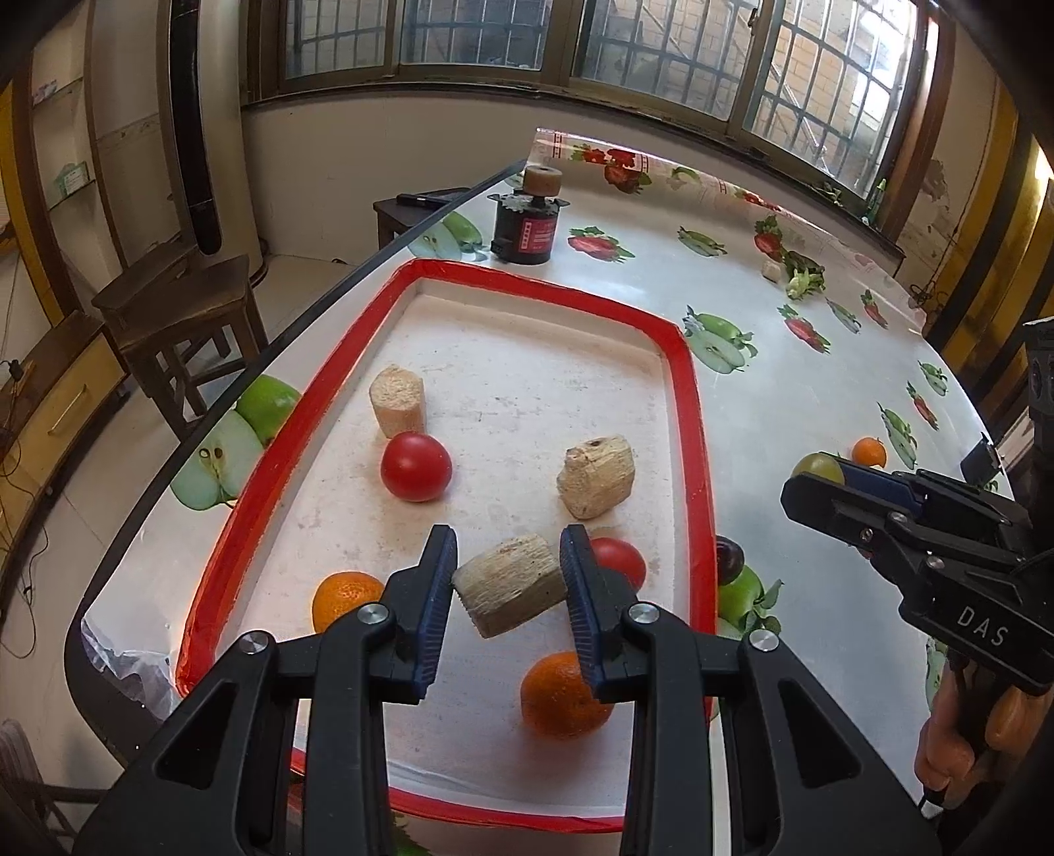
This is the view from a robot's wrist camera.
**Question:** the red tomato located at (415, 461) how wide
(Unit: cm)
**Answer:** 3.2 centimeters

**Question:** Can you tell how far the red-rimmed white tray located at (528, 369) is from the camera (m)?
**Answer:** 0.255 meters

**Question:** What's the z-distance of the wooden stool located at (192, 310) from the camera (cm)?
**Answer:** 70.9 centimeters

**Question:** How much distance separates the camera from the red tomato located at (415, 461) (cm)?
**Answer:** 17.3 centimeters

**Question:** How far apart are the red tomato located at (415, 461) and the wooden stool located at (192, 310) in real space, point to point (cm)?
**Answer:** 92.8 centimeters

